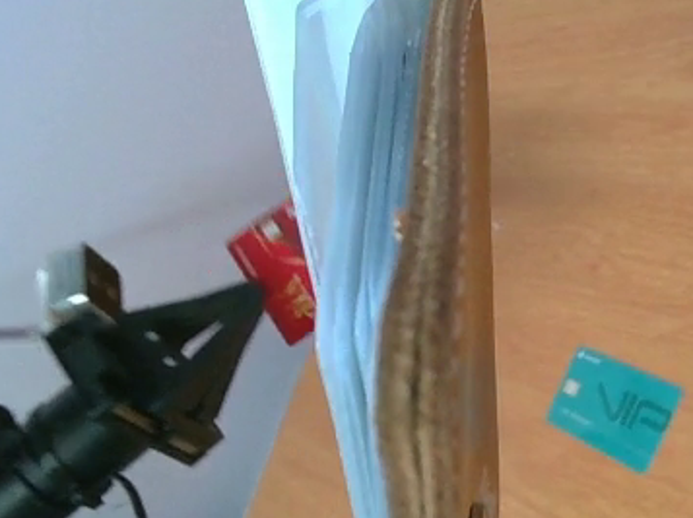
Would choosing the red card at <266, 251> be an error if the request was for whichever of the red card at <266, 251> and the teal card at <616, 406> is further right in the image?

yes

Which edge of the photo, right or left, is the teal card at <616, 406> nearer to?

right

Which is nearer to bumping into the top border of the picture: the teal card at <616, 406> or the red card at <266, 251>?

the red card

